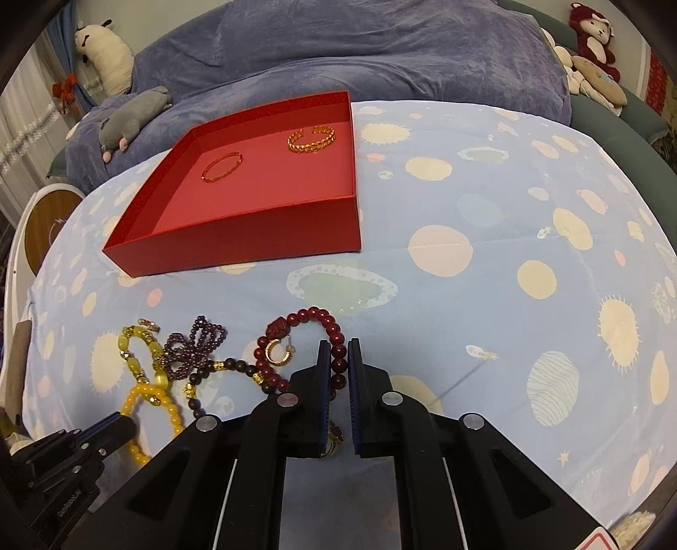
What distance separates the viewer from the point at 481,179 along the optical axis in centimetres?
21.7

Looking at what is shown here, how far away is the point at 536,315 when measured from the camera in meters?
0.140

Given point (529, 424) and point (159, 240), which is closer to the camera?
point (529, 424)

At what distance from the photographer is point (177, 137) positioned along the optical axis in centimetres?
70.4

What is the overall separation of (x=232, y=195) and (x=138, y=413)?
0.227 meters

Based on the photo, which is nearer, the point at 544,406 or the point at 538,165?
the point at 544,406

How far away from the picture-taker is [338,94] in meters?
0.275

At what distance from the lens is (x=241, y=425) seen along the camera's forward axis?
7.0 centimetres

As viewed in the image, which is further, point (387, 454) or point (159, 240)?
point (159, 240)

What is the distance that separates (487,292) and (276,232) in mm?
146

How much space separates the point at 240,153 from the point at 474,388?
0.363 meters

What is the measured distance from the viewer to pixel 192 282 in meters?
0.196

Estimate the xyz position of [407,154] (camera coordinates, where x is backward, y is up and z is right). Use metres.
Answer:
(-0.250, 0.140, 0.073)

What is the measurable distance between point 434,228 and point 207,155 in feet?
1.104

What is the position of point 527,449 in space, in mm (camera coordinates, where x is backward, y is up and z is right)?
(-98, -94, 107)

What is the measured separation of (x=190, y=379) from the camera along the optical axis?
0.147 meters

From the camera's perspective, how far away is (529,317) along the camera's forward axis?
0.461ft

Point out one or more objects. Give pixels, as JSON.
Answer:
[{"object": "dark red bead bracelet", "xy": [315, 314]}, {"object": "blue blanket", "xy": [381, 55]}]
